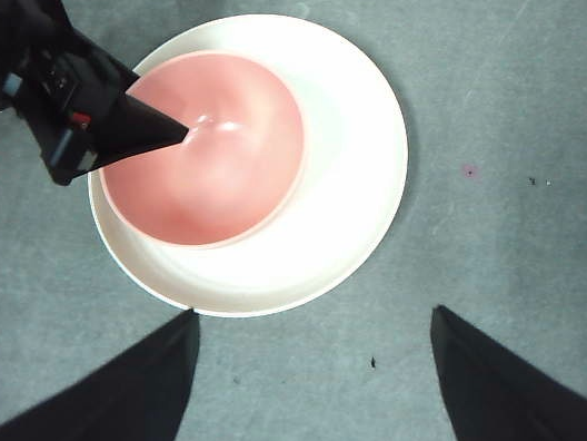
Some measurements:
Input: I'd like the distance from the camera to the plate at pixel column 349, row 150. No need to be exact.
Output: Roughly 33 centimeters.
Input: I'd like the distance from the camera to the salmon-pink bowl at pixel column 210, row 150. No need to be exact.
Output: Roughly 34 centimeters.
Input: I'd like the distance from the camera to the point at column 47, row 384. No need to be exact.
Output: Roughly 32 centimeters.
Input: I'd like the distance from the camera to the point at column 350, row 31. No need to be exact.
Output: Roughly 36 centimeters.
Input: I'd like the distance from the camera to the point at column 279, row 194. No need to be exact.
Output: Roughly 31 centimeters.
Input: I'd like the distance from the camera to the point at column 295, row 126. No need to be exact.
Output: Roughly 31 centimeters.
